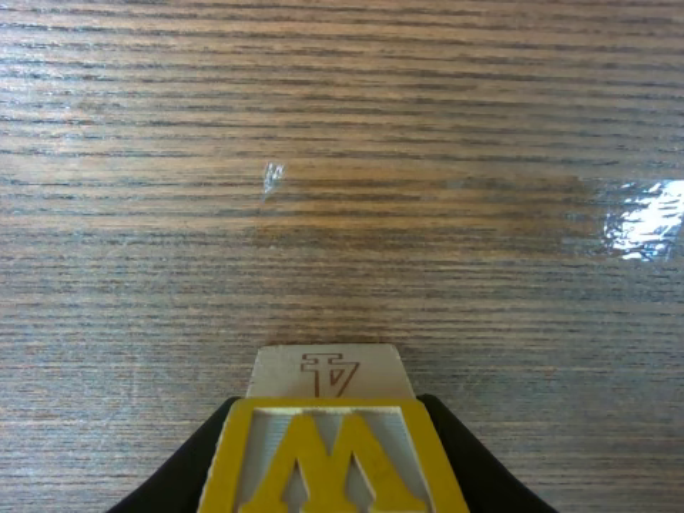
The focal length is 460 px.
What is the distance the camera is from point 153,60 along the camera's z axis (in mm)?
89

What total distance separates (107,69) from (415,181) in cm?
6.5

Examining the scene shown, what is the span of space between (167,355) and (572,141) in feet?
0.325

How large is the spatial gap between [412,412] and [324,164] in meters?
0.051

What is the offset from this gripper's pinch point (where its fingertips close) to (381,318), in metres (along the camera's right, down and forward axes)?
(0.011, -0.020, 0.009)

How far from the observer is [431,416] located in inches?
3.13

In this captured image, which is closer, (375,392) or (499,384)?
(375,392)

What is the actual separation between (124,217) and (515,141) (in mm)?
83

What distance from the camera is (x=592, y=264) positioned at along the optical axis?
0.338 ft

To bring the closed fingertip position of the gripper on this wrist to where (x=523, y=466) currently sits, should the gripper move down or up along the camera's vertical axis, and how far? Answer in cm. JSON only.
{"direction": "down", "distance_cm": 1.8}

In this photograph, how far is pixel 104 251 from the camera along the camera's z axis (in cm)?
9.7

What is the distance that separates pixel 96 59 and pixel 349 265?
0.065m

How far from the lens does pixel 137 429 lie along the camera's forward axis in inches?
4.24

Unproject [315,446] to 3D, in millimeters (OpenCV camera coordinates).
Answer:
(-4, 28, 67)

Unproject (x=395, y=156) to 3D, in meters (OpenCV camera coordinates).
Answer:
(0.011, -0.021, 0.096)

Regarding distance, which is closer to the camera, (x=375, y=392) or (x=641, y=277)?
(x=375, y=392)

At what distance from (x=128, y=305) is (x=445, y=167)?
7.4 cm

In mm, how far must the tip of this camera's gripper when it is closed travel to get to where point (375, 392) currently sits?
17

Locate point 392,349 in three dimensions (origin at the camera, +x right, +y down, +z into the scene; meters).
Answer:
(0.011, 0.020, 0.102)

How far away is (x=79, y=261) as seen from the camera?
98 mm

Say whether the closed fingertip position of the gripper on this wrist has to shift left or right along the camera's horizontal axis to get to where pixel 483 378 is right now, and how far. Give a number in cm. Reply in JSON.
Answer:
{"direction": "right", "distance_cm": 3.6}

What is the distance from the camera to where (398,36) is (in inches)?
3.55

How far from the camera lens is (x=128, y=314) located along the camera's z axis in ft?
0.331

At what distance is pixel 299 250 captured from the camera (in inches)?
3.90
